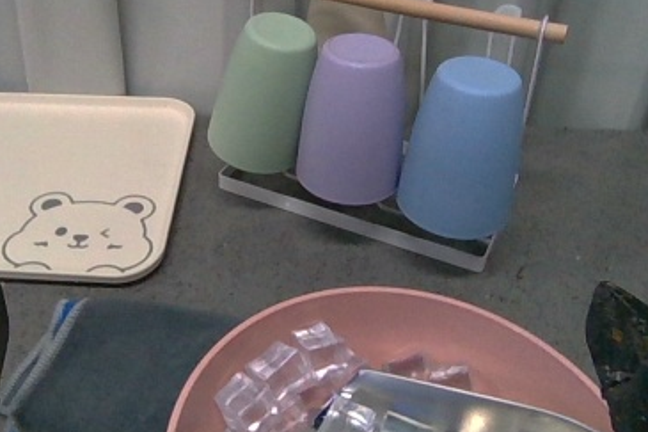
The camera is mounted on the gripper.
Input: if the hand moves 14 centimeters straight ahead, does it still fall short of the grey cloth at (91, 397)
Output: Yes
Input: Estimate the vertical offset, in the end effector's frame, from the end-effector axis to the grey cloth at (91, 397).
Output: 27.0 centimeters down
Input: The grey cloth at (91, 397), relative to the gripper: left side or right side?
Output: Left
